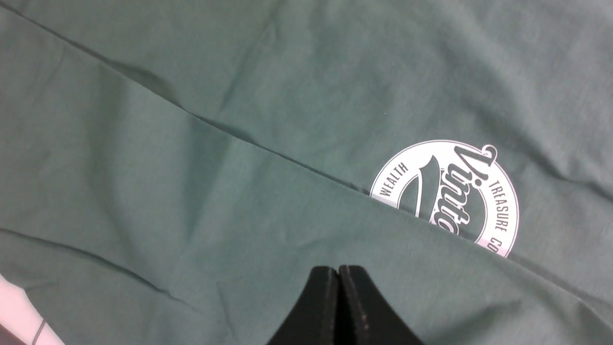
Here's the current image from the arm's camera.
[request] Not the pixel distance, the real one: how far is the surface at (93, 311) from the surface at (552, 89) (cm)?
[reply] ~29.7 cm.
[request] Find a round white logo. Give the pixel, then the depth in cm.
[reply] (445, 192), 25.8 cm
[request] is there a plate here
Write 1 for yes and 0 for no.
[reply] 0
